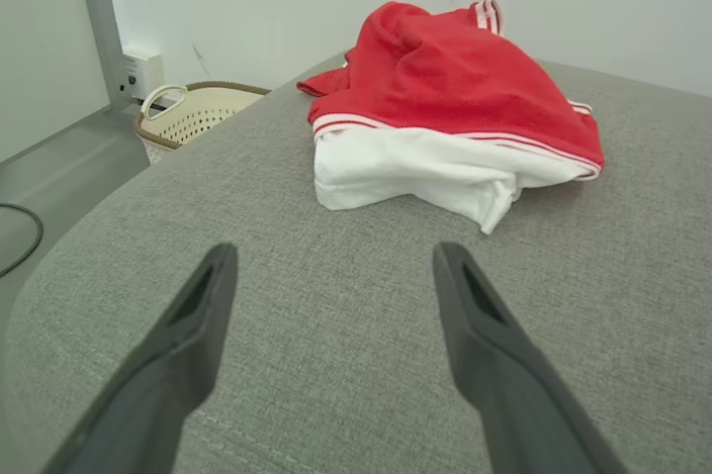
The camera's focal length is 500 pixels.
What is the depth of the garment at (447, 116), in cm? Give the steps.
Actual size ≈ 14.7 cm
Edges: (313, 138), (565, 98)
Size in pixels = √((565 − 313)² + (138 − 98)²) = 255 px
Depth = focal length × actual size ÷ size in pixels = 500 × 14.7 ÷ 255 = 28.8 cm
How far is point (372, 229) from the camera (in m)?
0.262
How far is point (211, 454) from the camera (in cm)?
19.4
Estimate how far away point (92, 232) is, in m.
0.288
